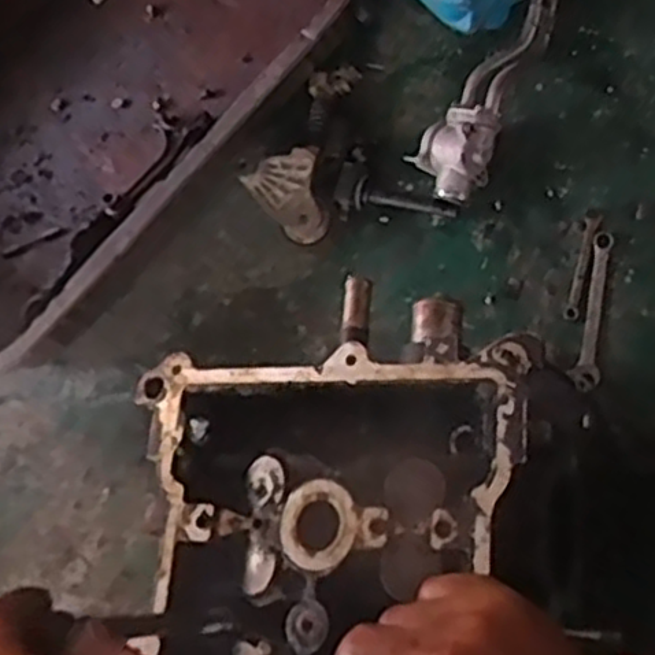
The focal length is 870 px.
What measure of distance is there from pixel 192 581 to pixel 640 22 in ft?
2.743

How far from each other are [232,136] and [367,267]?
0.715 ft

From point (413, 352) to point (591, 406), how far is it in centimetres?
43.8

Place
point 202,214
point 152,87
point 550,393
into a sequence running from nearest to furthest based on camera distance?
point 550,393, point 202,214, point 152,87

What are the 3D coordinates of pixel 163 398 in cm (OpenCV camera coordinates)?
(-8.7, 3.5, 51.8)

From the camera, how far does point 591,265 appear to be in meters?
0.968

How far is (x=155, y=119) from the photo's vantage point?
3.654ft

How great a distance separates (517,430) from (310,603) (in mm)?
128

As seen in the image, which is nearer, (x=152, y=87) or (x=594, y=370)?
(x=594, y=370)

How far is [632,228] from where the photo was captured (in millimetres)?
961

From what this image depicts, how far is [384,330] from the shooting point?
3.295ft

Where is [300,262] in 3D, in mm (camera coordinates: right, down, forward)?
(-29, -77, 1024)

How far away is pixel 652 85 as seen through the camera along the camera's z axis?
982 millimetres

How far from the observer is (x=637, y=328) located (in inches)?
37.35

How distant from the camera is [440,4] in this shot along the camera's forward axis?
3.145 feet

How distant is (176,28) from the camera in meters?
1.150

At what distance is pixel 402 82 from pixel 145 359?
1.460ft

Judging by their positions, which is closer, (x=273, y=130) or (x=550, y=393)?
(x=550, y=393)

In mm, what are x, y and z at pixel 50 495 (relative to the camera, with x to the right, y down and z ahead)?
(-297, 175, 1085)

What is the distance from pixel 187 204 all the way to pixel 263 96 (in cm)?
16.5

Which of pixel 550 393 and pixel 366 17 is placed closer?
pixel 550 393

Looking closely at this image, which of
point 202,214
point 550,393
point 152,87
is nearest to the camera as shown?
point 550,393

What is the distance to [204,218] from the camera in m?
1.010
